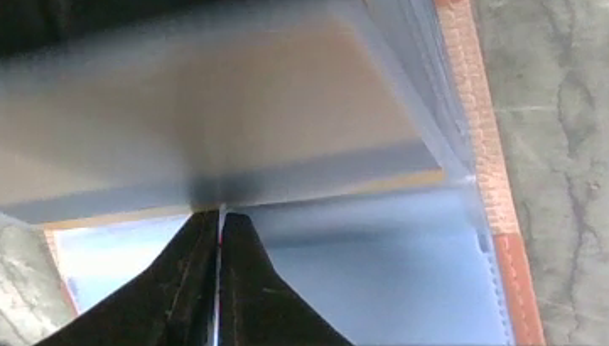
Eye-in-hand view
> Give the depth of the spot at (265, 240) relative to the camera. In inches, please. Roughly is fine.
6 inches
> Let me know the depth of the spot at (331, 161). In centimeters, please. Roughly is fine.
12 centimeters
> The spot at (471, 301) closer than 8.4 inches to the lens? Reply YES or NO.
YES
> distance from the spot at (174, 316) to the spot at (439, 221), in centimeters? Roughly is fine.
6 centimeters
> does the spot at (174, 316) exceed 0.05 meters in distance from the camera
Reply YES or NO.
YES
